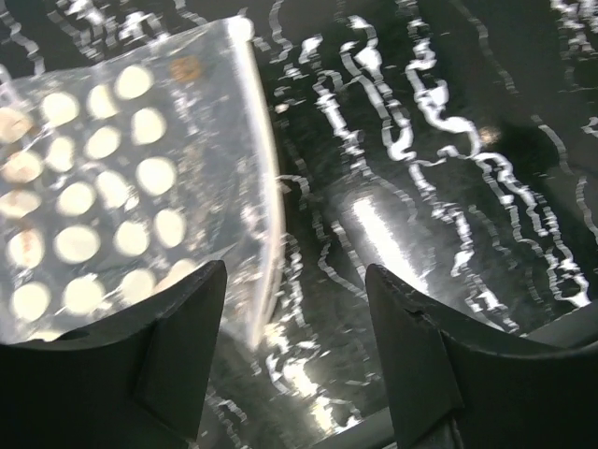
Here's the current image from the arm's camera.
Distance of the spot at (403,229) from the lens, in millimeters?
293 mm
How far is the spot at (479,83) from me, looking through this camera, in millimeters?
284 mm
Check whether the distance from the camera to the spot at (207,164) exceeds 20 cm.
Yes
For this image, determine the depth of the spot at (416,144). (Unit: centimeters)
29.0 cm
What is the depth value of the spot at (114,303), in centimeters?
28.6 cm
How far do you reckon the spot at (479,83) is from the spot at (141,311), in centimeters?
29.7 cm
